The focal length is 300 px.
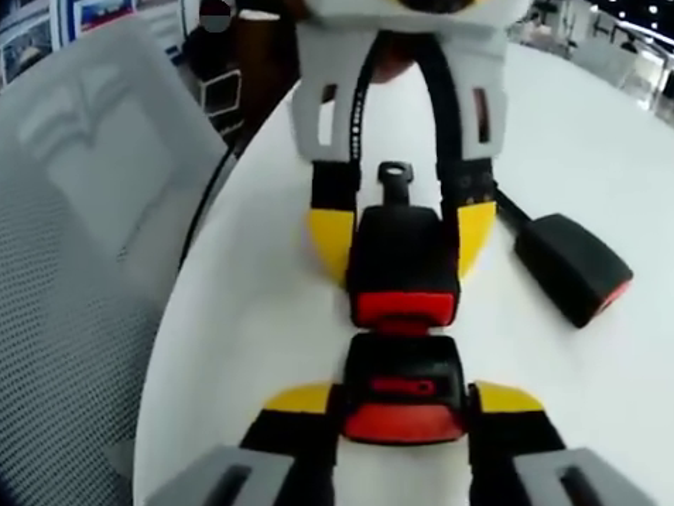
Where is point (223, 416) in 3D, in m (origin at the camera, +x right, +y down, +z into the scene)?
(-0.057, 0.076, 0.121)

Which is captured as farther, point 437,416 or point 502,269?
point 502,269

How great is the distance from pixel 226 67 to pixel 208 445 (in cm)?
179.5

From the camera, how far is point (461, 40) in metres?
0.10

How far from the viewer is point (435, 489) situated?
90mm

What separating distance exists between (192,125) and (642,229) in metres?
0.44

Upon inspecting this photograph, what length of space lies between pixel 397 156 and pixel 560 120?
0.31 m

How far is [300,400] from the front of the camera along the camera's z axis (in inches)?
3.59

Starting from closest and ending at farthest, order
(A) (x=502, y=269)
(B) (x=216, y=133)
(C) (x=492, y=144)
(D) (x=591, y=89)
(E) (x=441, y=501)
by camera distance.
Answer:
(E) (x=441, y=501) → (C) (x=492, y=144) → (A) (x=502, y=269) → (B) (x=216, y=133) → (D) (x=591, y=89)

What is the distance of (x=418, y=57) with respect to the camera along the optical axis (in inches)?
4.70

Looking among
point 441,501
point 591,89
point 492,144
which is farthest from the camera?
point 591,89

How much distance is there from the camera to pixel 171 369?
13.8 centimetres

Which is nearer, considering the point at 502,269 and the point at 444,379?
the point at 444,379

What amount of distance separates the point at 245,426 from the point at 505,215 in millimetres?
213

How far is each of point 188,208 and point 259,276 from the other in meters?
0.11

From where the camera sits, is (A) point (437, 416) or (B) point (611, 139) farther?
(B) point (611, 139)

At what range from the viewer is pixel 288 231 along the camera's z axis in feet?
0.65

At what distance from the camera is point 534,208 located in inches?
7.69

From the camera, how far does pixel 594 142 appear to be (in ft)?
0.93

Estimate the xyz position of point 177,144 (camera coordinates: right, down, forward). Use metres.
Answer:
(-0.147, -0.095, 0.229)

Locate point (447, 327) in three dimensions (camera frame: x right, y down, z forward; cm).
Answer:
(5.5, 3.8, 14.1)

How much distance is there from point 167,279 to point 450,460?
215mm

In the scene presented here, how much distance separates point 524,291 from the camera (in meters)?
0.15
